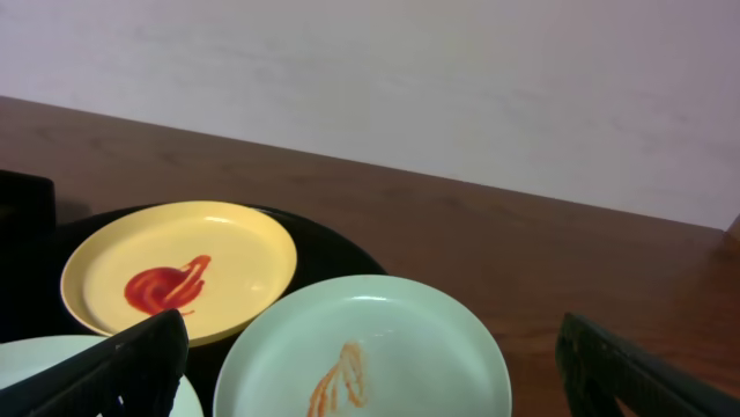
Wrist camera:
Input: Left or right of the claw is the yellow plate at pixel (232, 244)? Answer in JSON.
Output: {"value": "left"}
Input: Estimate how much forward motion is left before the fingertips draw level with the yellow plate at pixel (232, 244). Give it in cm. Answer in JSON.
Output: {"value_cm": 24.6}
